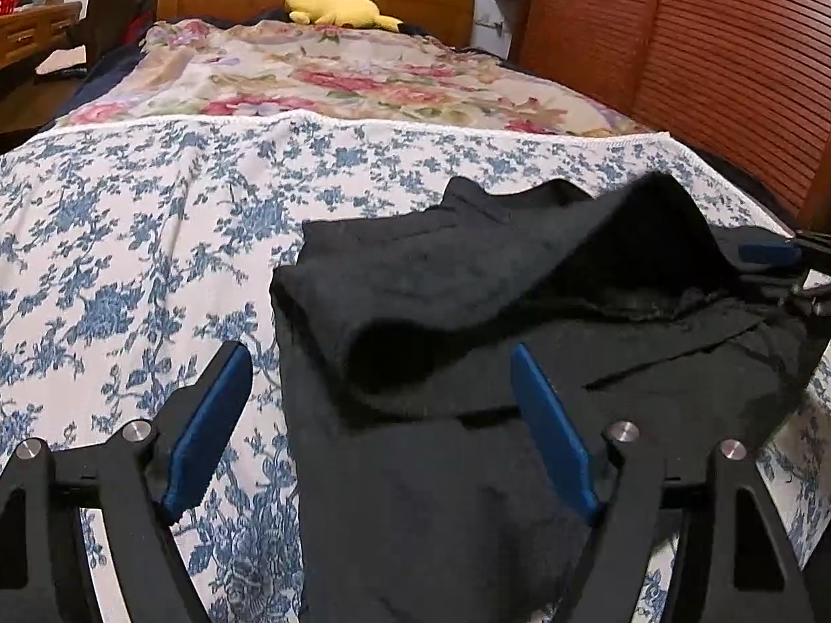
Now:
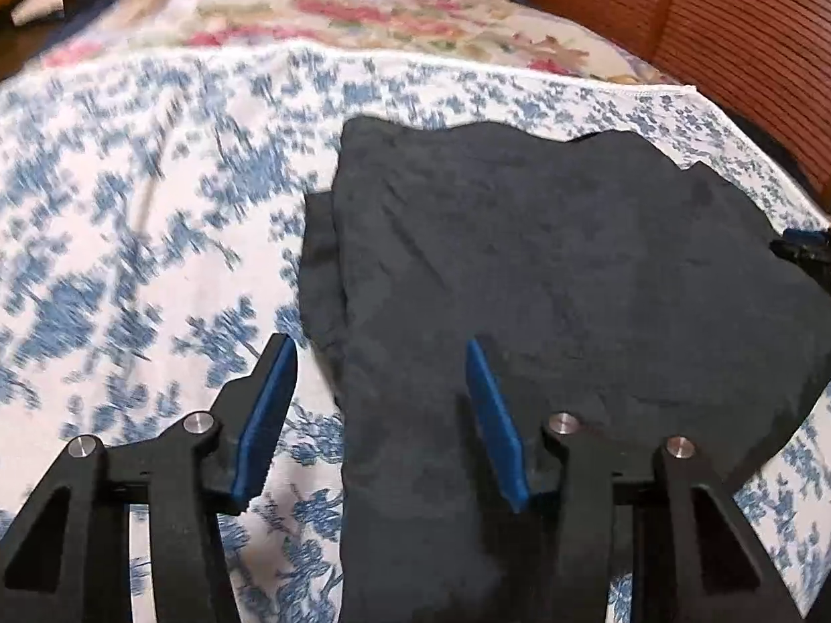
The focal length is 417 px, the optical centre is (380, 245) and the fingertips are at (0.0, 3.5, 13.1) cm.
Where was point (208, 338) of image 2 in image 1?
[221, 328]
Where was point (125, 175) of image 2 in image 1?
[156, 215]
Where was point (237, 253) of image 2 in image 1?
[245, 273]
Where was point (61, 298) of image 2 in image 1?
[104, 299]
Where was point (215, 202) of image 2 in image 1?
[229, 238]
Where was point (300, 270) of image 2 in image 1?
[290, 283]
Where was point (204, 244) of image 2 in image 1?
[220, 266]
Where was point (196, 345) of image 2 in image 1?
[211, 332]
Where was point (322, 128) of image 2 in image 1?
[315, 185]
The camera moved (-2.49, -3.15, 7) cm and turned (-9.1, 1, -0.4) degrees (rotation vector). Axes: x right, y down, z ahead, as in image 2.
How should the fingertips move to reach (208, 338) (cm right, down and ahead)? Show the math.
In image 1: (221, 328)
Lens distortion: small
Without the rotation = (221, 328) rotated by (9.1, -1, 0.4) degrees = (215, 260)
Parallax in y = 260 - 338 = -78 px
Pixels from centre = 260 - 245 = 15 px
Depth = (focal length * move down - pixels from centre * move ahead) / parallax = (417 * (-3.15) - 15 * 7) / (-78) = (-1313.55 - 105) / (-78) = -1418.55 / (-78) = 18.2 cm
Right of the camera ~ -8.1 cm
Down from the camera ~ 4.4 cm
Offset = (right, down, depth) - fingertips = (-8.1, 4.4, 18.2) - (0.0, 3.5, 13.1) = (-8.1, 0.9, 5.1) cm
Is that point where the fingertips would close? no
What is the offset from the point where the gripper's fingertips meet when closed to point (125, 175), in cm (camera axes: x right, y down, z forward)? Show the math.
In image 1: (156, 215)
Lens distortion: too large to triangulate
Depth ~ 25.7 cm
Right of the camera ~ -18.4 cm
Down from the camera ~ -5.0 cm
Offset = (right, down, depth) - fingertips = (-18.4, -5.0, 25.7) - (0.0, 3.5, 13.1) = (-18.4, -8.5, 12.6) cm
Is that point where the fingertips would close? no
